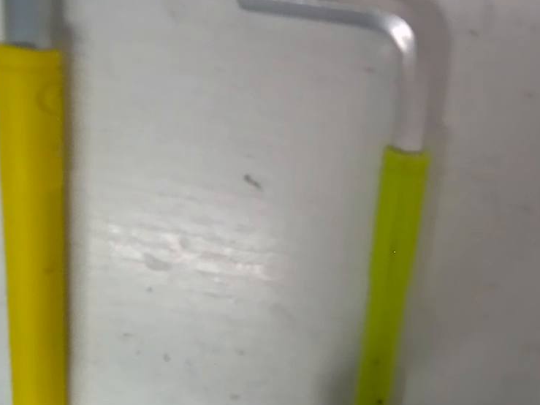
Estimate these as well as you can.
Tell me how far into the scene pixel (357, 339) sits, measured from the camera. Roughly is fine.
around 10 cm

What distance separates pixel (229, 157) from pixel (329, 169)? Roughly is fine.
around 2 cm

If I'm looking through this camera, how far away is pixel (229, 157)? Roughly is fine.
around 9 cm

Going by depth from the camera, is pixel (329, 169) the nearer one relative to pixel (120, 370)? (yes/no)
yes

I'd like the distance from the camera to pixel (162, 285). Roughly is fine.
around 11 cm

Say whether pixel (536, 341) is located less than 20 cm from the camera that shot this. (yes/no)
yes

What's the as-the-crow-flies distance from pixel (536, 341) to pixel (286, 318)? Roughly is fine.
around 5 cm

